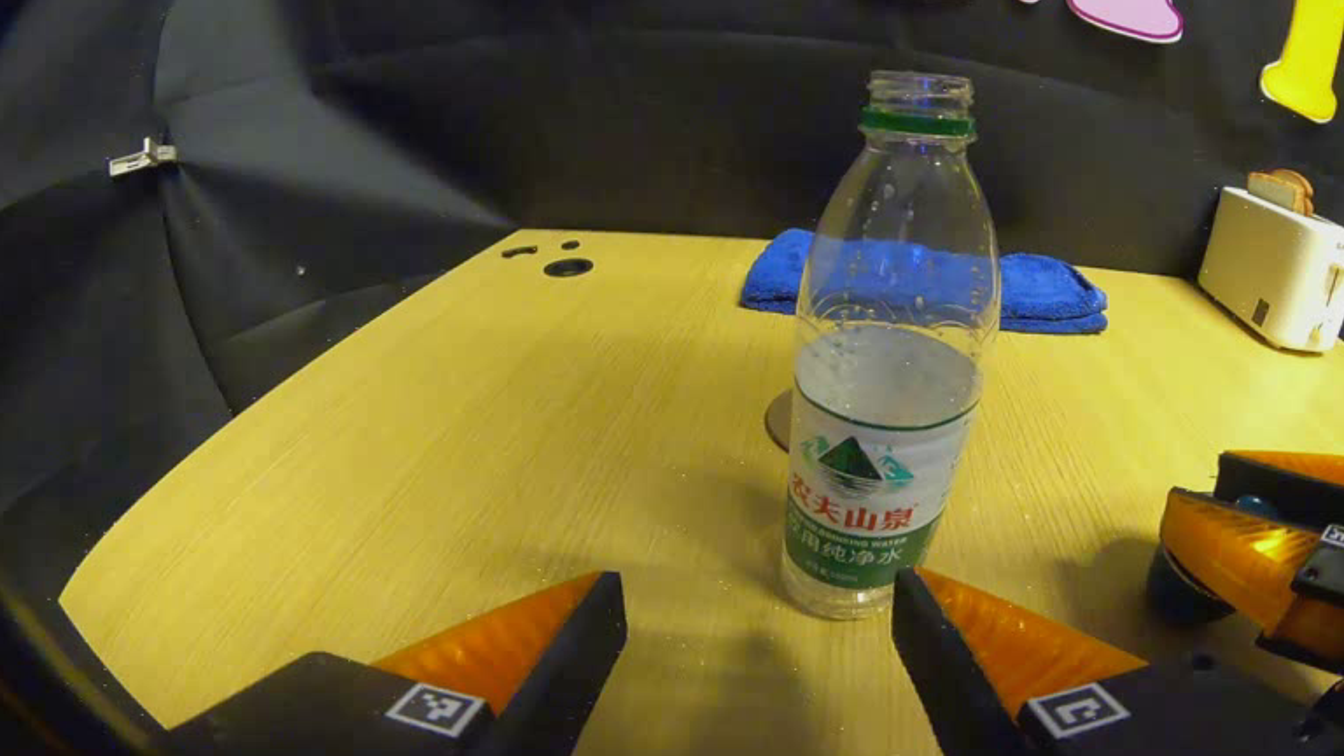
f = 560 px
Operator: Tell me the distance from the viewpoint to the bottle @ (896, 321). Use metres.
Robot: roughly 0.146 m
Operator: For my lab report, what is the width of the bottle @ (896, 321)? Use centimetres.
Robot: roughly 5.5 cm
